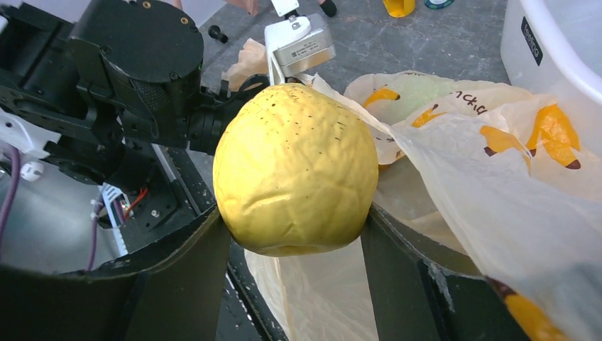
### Which one is closer to the lens, the yellow pear near <297, 170> or the spot at <516, 35>, in this image?
[A] the spot at <516, 35> [B] the yellow pear near <297, 170>
[B]

### Looking at this photo, what's the depth of the white tub near <554, 50>?
[A] 198 mm [B] 98 mm
[A]

### Note to self: check how much farther the spot at <47, 212> is from the camera than the spot at <568, 163>.
[A] 314 mm [B] 648 mm
[A]

### the spot at <570, 163> further from lens than the spot at <135, 192>
[A] Yes [B] No
[B]

### Measured from the camera, is the spot at <534, 54> farther than the spot at <166, 210>?
[A] Yes [B] No
[B]

